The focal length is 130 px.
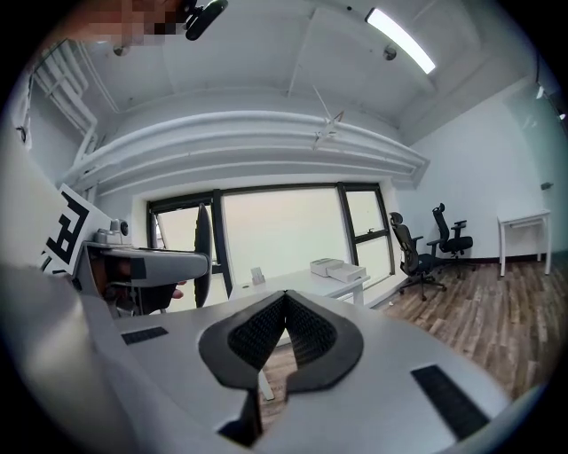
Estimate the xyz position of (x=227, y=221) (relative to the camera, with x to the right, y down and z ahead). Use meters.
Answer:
(-0.681, -0.064, 1.487)

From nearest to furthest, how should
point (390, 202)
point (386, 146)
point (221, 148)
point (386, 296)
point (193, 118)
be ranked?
point (193, 118), point (221, 148), point (386, 146), point (386, 296), point (390, 202)

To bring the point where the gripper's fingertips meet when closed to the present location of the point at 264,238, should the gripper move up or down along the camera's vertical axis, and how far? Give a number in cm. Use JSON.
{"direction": "down", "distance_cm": 9.2}

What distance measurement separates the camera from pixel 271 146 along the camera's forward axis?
47.81 inches

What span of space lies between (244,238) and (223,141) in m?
1.016

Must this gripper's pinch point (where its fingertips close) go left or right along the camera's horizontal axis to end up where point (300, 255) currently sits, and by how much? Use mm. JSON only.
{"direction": "right", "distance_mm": 185}

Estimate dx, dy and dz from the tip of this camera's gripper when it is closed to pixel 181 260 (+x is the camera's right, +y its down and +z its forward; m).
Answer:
(-0.094, -0.021, 0.002)

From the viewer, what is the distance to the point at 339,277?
81.1cm

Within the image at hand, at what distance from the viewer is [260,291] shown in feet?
2.842

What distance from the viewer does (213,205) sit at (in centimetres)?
138.5

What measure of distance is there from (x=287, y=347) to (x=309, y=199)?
178.3 cm

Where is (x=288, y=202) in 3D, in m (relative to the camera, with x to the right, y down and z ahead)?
(0.034, -0.310, 1.702)

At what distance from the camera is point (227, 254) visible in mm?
1402

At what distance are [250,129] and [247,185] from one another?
654 millimetres

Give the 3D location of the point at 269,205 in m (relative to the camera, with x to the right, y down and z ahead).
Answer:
(-0.208, -0.266, 1.635)

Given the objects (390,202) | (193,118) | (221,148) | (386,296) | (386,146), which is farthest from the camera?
(390,202)

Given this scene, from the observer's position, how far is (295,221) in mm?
1691

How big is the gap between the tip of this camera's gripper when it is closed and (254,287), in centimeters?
97.4

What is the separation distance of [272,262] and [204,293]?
4.826 feet

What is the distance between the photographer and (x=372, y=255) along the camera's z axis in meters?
1.940

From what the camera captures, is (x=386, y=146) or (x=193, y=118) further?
(x=386, y=146)

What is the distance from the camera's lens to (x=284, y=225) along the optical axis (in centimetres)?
164.9

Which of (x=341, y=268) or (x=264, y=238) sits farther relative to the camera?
(x=264, y=238)

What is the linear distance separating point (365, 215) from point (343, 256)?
75.8 centimetres

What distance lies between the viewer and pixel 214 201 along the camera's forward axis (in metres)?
1.387

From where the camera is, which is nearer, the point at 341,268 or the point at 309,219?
the point at 341,268

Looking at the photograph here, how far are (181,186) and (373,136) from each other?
2.069 meters
